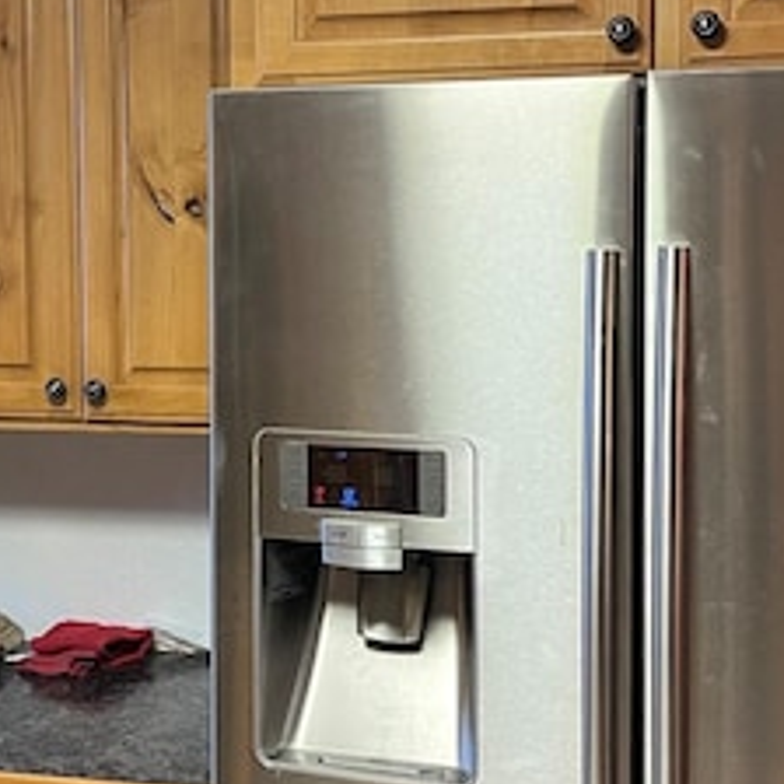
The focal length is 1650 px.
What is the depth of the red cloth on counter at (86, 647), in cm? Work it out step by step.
Endpoints: (25, 649), (155, 649)
Actual size ≈ 19.8 cm
Size in the image = 155 - 25 = 130 px
Depth = focal length · actual size / size in the image = 1650 · 19.8 / 130 = 251.3 cm
